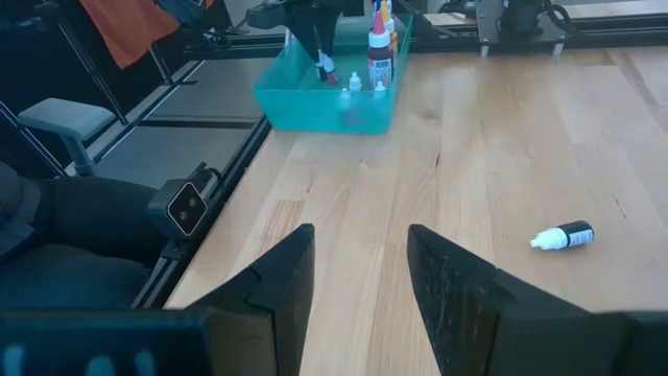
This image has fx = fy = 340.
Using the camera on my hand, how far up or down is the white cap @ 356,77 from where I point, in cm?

3.1 cm up

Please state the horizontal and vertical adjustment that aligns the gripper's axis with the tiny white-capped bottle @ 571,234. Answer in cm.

18.9 cm to the right and 8.1 cm down

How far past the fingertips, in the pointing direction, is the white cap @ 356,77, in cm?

39.2 cm

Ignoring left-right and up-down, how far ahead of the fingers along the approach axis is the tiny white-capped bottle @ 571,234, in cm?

15.2 cm

